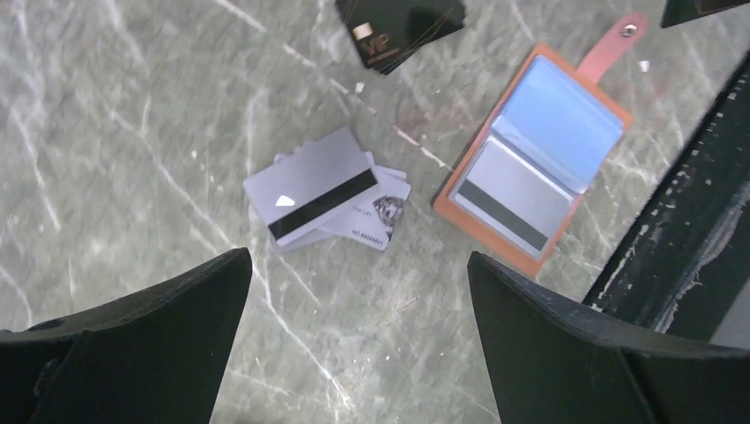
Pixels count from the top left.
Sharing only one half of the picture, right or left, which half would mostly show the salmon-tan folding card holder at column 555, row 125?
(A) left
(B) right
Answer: B
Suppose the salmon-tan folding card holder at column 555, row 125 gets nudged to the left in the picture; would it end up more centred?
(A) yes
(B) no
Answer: A
